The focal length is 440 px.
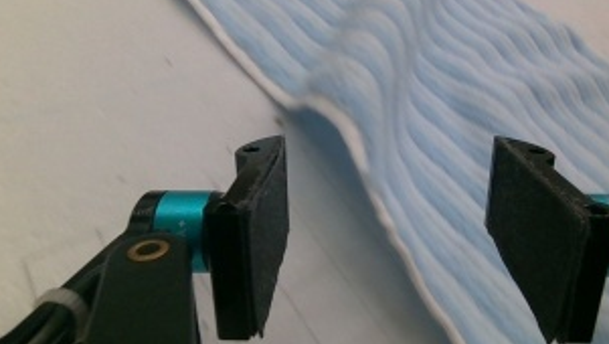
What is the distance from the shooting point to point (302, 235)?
0.157 metres

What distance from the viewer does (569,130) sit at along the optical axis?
0.755 ft

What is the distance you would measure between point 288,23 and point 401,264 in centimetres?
14.8

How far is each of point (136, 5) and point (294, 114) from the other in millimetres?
101

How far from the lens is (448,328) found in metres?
0.145

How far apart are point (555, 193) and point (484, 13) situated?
26.4cm

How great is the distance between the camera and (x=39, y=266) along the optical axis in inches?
5.30

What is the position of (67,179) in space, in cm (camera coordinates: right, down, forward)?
(-7.8, 0.2, 15.4)

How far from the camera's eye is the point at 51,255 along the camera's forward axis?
13.7 centimetres

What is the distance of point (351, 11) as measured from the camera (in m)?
0.252

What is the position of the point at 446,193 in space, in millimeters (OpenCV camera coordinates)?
(60, 9, 183)

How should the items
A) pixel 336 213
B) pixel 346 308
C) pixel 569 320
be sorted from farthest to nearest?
pixel 336 213 > pixel 346 308 > pixel 569 320

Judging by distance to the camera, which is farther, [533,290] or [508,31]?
[508,31]

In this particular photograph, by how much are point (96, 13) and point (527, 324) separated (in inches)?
8.92

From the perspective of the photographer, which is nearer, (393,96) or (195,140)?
(195,140)

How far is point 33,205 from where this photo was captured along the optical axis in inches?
5.75

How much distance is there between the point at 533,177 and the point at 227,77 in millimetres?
150

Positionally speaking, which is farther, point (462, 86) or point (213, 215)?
point (462, 86)

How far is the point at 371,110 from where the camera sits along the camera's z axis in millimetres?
181

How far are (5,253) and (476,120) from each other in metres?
0.200

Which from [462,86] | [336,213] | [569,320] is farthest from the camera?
[462,86]

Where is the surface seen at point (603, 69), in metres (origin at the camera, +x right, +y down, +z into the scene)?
(0.210, -0.071, 0.285)

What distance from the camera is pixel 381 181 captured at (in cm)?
17.5
